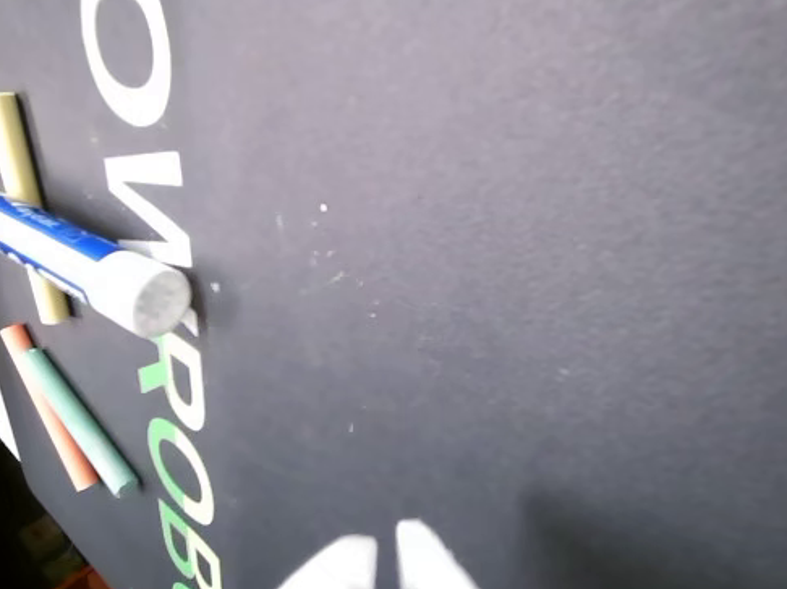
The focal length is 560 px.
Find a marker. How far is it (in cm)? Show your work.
Location: (51, 246)
Edge pixels: (45, 278), (70, 222)
Span in the image = √((70 − 45)² + (278 − 222)²) = 61 px
True span ≈ 1.7 cm
Distance = focal length × true span ÷ span in the image = 560 × 1.7 ÷ 61 = 15.6 cm
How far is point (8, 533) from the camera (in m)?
2.067
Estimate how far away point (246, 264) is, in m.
0.129
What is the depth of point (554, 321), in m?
0.082
